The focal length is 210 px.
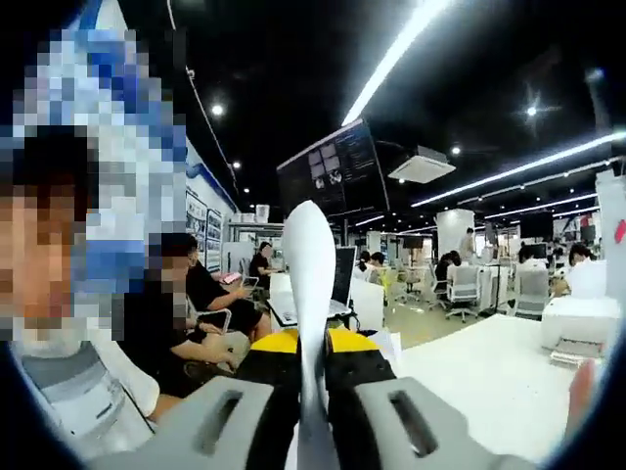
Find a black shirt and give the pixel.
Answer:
[201,303]

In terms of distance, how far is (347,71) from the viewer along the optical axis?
159.6 cm

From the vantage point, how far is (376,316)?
196.7 centimetres

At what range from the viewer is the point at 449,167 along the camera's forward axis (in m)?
2.759

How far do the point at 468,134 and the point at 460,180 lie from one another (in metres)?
1.739

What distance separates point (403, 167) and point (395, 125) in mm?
822

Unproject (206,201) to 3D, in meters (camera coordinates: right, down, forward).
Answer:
(-1.813, -0.616, 3.140)

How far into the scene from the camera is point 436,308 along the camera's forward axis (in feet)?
10.796

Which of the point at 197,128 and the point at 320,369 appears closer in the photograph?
the point at 320,369

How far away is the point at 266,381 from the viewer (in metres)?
0.064

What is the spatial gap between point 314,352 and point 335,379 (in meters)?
0.037

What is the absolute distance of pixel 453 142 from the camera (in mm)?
2483

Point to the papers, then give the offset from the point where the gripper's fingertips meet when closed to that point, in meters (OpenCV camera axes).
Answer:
(309, 284), offset (-0.014, -0.028, -0.011)

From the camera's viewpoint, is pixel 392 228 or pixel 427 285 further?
pixel 392 228

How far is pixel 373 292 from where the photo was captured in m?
2.016

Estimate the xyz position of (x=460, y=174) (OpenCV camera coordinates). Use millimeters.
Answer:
(3103, -1324, 3401)

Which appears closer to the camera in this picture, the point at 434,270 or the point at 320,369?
the point at 320,369

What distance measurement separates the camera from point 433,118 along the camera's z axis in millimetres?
2115

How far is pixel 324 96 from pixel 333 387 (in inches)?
102.04
